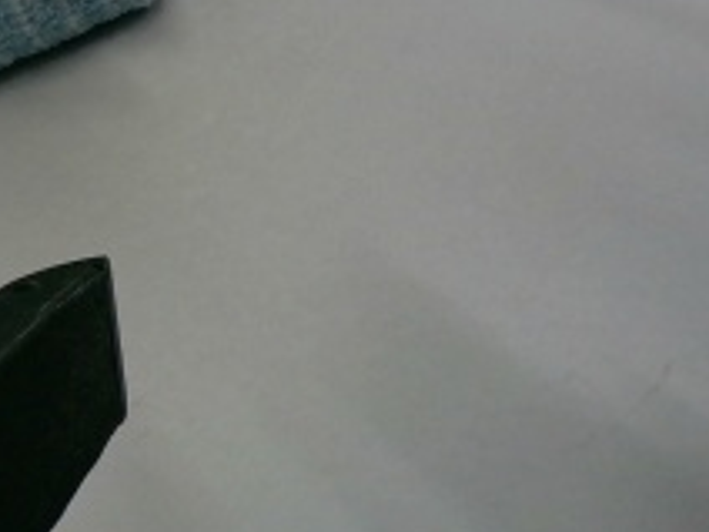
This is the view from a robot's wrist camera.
The image puts the surface at (x=677, y=306) at a depth of 13.9cm.
The image puts the surface at (x=620, y=152) at a depth of 16.2cm.
The image puts the surface at (x=55, y=470) at a depth of 7.9cm.
The image puts the surface at (x=483, y=326) at a depth of 14.8cm.
The image puts the surface at (x=175, y=68) at a depth of 22.3cm.
The image puts the surface at (x=707, y=486) at a depth of 12.1cm.
By my estimate, the surface at (x=122, y=326) is 17.3cm from the camera.
